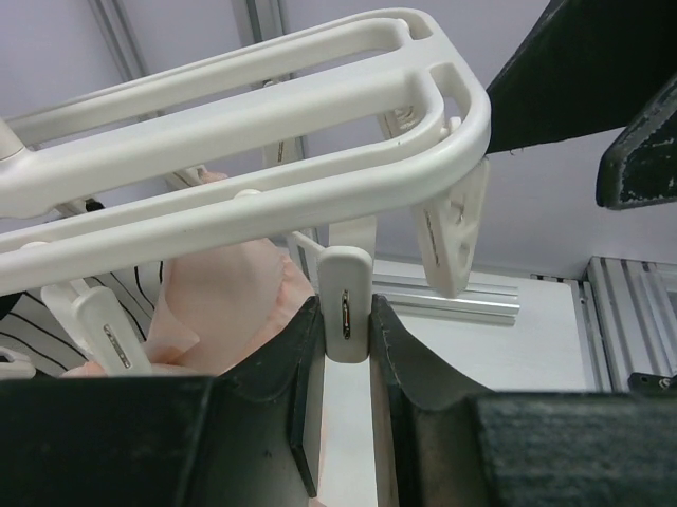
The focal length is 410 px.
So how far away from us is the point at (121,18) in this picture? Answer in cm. about 57.5 centimetres
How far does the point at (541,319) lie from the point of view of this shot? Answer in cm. about 58.3 centimetres
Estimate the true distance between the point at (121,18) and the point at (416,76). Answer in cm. about 62.1 centimetres
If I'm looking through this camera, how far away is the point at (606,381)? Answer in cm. about 51.7 centimetres
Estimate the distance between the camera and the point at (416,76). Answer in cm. about 13.2 centimetres
